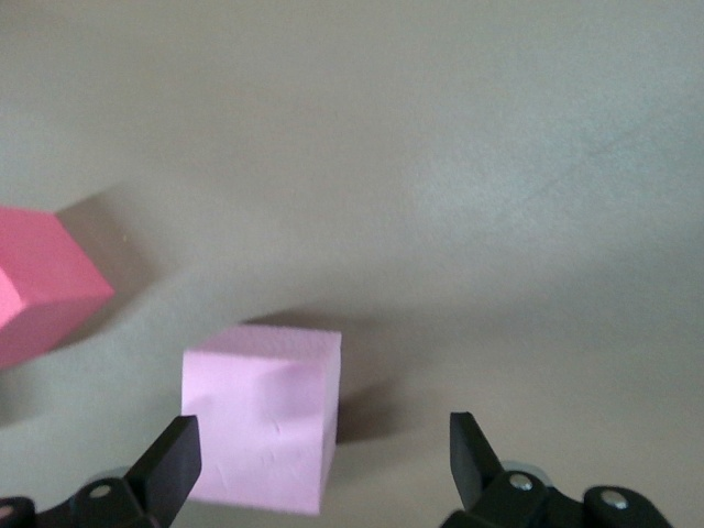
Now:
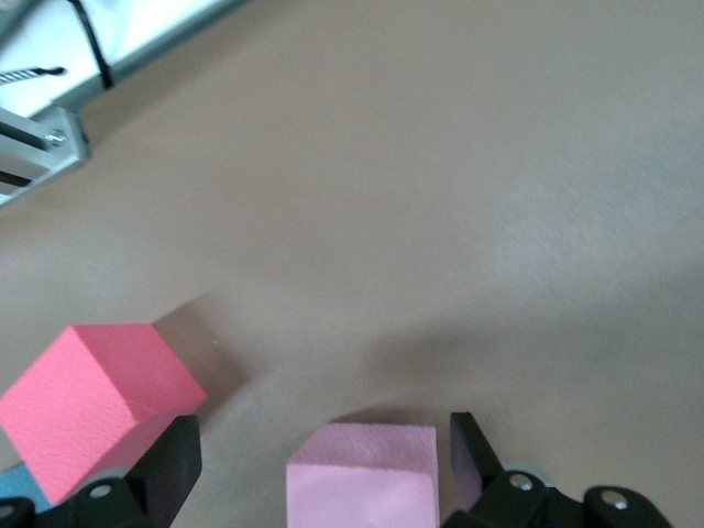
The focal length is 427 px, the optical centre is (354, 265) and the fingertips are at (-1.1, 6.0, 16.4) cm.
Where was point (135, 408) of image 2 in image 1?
[26, 293]
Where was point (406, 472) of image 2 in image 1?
[302, 365]
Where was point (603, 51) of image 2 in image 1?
out of view
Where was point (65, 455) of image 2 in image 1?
out of view
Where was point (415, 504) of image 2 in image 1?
[309, 395]
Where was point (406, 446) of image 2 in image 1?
[308, 345]
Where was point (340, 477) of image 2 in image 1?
[236, 367]
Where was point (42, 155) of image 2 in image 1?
out of view
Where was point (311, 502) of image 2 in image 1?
[206, 387]
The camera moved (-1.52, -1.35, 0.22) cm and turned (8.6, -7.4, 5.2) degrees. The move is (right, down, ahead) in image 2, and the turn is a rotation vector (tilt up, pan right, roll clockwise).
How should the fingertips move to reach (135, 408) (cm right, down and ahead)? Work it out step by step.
In image 1: (26, 293)
Lens distortion: small
Without the rotation = (26, 293) rotated by (-8.6, 7.4, -5.2) degrees = (106, 379)
Shift in x = 106 - 135 = -29 px
Pixels from centre = 106 - 354 = -248 px
Depth = (focal length × move right - pixels from centre × move ahead) / shift = (427 × (-1.52) - (-248) × 0.22) / (-29) = (-649.04 - (-54.56)) / (-29) = -594.48 / (-29) = 20.5 cm
Right of the camera = (x - centre x) × depth / focal length = (135 - 354) × 20.5 / 427 = -10.5 cm
Down from the camera = (y - centre y) × depth / focal length = (408 - 265) × 20.5 / 427 = 6.9 cm
From the fingertips = (right, down, depth) - fingertips = (-10.5, 6.9, 20.5) - (-1.1, 6.0, 16.4) = (-9.4, 0.9, 4.1) cm
Between the fingers? no
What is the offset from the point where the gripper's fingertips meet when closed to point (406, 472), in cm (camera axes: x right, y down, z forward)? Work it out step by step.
In image 1: (302, 365)
Lens distortion: small
Without the rotation = (302, 365) rotated by (-8.6, 7.4, -5.2) degrees = (369, 437)
Shift in x = 369 - 406 = -37 px
Pixels from centre = 369 - 354 = 15 px
Depth = (focal length × move right - pixels from centre × move ahead) / shift = (427 × (-1.52) - 15 × 0.22) / (-37) = (-649.04 - 3.3) / (-37) = -652.34 / (-37) = 17.6 cm
Right of the camera = (x - centre x) × depth / focal length = (406 - 354) × 17.6 / 427 = 2.1 cm
Down from the camera = (y - centre y) × depth / focal length = (472 - 265) × 17.6 / 427 = 8.5 cm
From the fingertips = (right, down, depth) - fingertips = (2.1, 8.5, 17.6) - (-1.1, 6.0, 16.4) = (3.2, 2.5, 1.2) cm
Between the fingers? no
